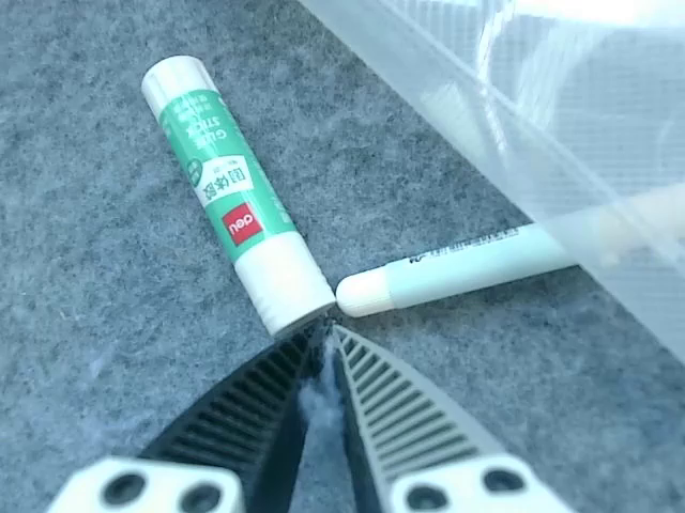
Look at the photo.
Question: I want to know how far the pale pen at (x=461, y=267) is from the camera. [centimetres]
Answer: It's roughly 11.4 centimetres from the lens.

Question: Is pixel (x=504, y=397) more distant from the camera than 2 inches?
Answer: yes

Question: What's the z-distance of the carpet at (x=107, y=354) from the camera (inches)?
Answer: The depth is 6.1 inches.

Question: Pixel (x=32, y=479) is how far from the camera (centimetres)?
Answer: 16.1 centimetres, roughly.

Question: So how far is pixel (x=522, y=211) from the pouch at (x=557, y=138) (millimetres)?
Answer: They're about 19 millimetres apart.

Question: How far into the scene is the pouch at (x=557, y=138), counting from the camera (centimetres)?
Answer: Somewhere near 11.7 centimetres.

